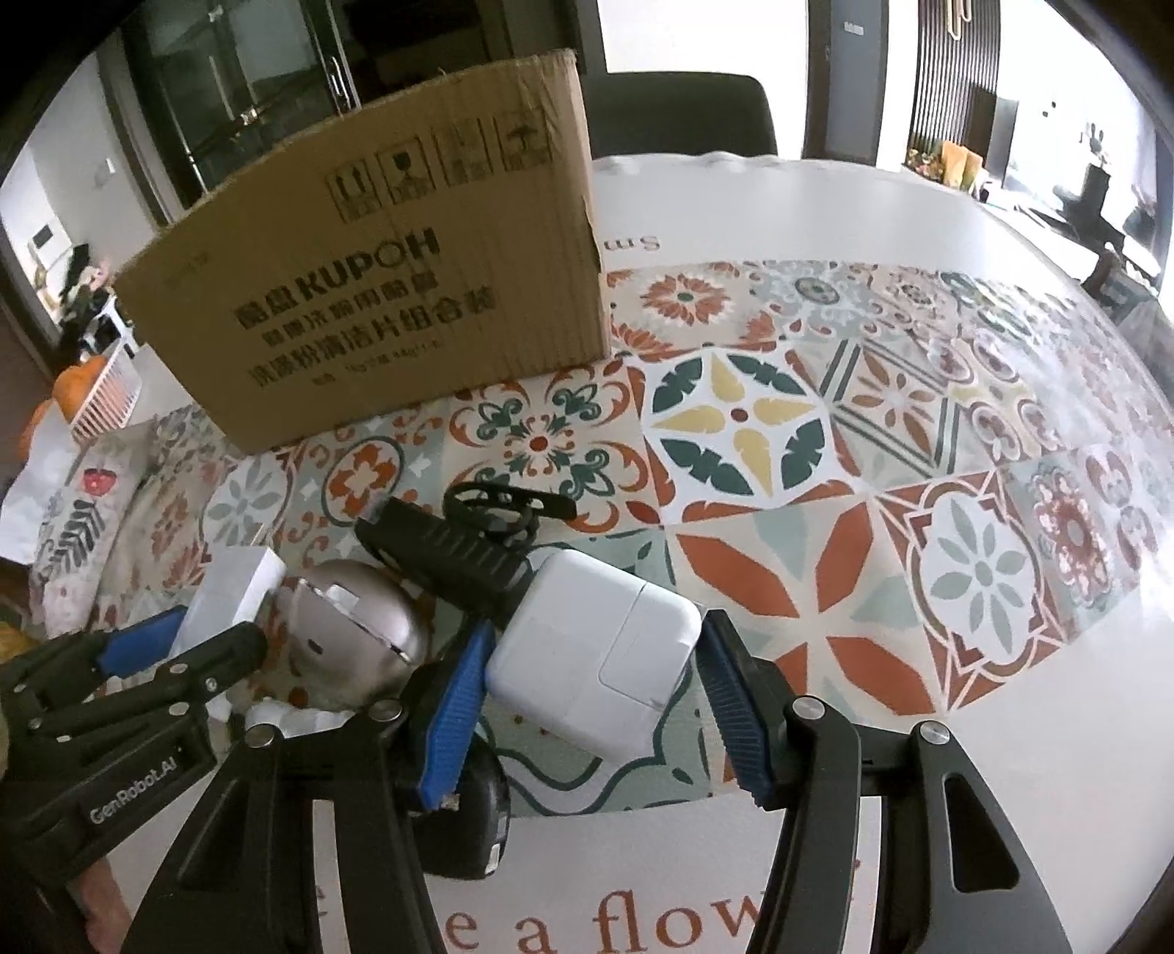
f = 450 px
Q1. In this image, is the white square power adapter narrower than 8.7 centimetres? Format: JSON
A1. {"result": true}

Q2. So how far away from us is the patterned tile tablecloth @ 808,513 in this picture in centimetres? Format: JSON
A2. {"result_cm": 16.7}

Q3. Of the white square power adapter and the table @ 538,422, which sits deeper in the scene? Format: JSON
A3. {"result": "table"}

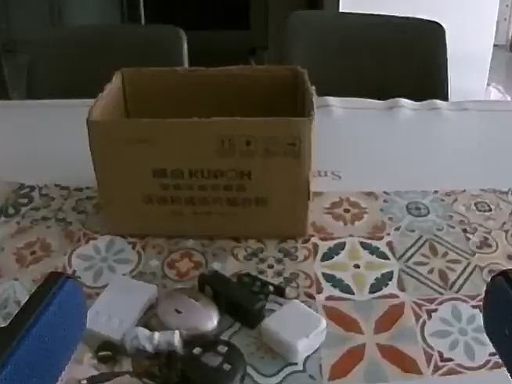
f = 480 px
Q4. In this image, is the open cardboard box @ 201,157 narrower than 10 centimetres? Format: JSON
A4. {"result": false}

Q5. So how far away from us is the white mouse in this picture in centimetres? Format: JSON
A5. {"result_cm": 40.5}

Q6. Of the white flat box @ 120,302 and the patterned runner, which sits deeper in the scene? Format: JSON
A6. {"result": "patterned runner"}

